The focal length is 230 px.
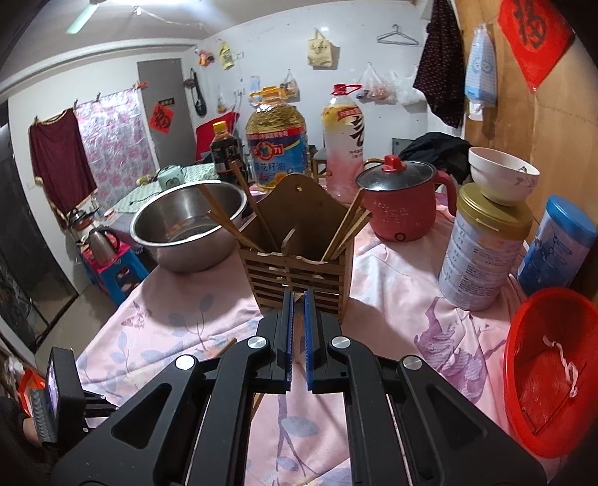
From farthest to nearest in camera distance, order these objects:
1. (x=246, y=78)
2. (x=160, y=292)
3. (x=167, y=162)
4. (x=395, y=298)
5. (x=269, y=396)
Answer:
(x=167, y=162) → (x=246, y=78) → (x=160, y=292) → (x=395, y=298) → (x=269, y=396)

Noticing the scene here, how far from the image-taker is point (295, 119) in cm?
54.1

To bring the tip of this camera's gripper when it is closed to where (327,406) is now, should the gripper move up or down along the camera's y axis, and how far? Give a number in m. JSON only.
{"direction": "down", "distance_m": 0.163}

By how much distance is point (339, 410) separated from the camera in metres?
0.21

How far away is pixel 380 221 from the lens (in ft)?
1.41

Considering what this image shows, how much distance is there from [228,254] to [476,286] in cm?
46.9

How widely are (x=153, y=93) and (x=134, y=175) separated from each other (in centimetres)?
106.9

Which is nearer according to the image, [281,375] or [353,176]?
[281,375]

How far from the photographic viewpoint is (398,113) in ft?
6.51

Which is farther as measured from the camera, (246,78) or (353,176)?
(246,78)

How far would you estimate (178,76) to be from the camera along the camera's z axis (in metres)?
2.21

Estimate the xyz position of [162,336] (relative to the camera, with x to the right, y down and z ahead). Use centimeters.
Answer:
(-23.5, 16.6, 31.9)

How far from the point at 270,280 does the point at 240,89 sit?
289.8cm

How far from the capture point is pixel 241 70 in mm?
2195

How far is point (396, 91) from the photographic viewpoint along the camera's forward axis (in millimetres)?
1810

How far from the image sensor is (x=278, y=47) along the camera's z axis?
191.2 centimetres

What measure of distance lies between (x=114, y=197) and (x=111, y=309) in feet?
3.91

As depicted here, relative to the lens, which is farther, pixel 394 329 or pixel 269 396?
pixel 394 329

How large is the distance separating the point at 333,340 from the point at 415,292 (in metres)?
0.32

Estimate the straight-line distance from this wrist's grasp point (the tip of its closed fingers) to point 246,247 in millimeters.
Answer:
186

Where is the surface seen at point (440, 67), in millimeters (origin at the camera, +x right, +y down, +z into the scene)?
(692, -846, 728)

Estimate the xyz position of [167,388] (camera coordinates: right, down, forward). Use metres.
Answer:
(-0.040, 0.045, 0.050)

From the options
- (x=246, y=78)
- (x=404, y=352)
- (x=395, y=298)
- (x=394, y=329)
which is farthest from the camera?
(x=246, y=78)

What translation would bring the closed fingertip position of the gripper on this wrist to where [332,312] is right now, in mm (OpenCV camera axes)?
(45, 65, 179)

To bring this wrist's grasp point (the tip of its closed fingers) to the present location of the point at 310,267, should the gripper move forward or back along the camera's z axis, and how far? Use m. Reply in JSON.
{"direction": "forward", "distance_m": 0.142}

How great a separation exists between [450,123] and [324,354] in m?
1.35

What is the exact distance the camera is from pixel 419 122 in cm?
195.6
